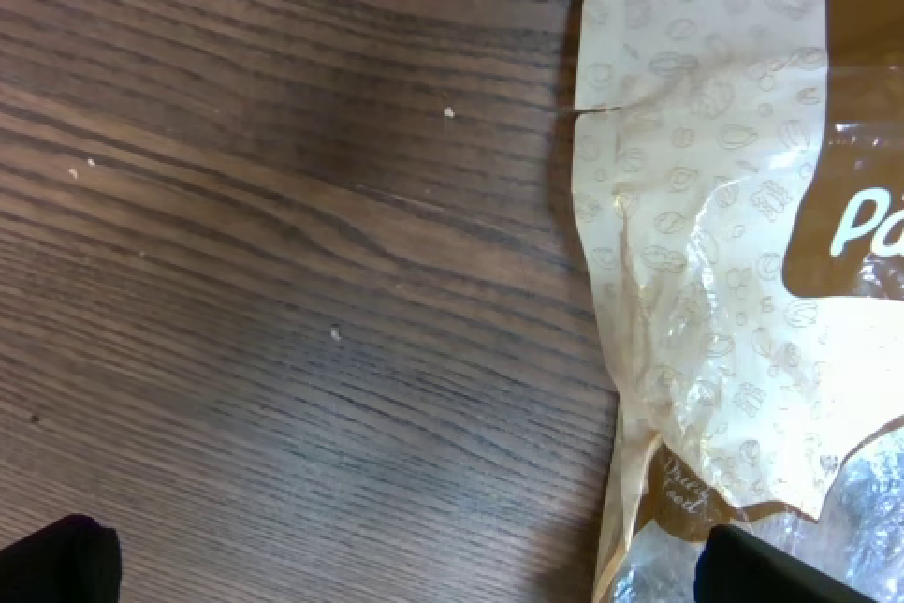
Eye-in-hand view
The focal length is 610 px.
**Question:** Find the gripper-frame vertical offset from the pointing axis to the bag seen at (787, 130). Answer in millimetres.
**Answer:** 58 mm up

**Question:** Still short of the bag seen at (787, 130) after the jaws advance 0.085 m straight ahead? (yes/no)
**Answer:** no

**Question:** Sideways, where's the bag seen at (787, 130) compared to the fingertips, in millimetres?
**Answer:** 72 mm right

